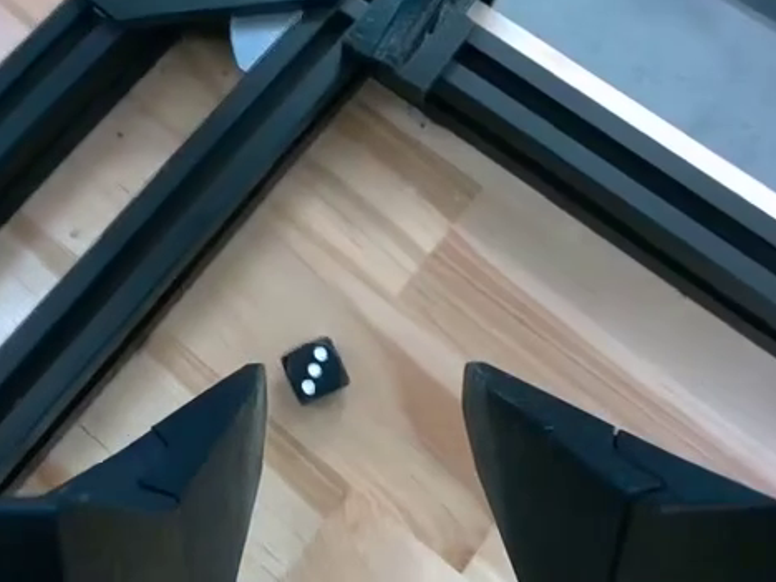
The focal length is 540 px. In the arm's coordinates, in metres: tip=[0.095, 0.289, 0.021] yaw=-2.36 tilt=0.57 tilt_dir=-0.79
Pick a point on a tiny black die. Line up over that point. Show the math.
Tiny black die: at (314, 370)
Spot straight below the gripper: (357, 389)
Error right in the image ≈ -0.012 m
Error up in the image ≈ 0.003 m
Image right, in the arm's axes = (cos(yaw), sin(yaw)) = (cos(-2.36), sin(-2.36)) = (-0.710, -0.704)
Image up, in the arm's axes = (-sin(yaw), cos(yaw)) = (0.704, -0.710)
Move = error right · image right + error up · image up = -0.012 · (-0.710, -0.704) + 0.003 · (0.704, -0.710) = (0.011, 0.006) m
Target = tip + move = (0.095, 0.289) + (0.011, 0.006) = (0.106, 0.295) m
Length of the move = √(0.011² + 0.006²) = 0.013 m
Already lined up (within 0.02 m)? 0.013 < 0.02, so yes
